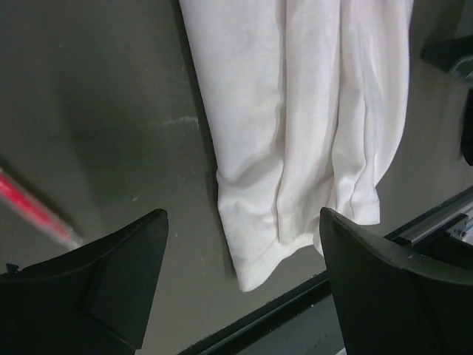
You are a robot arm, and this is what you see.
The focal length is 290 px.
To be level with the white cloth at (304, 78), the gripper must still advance 0.09 m.
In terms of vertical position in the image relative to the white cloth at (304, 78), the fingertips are further down.
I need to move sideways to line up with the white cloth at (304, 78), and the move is 0.04 m right.
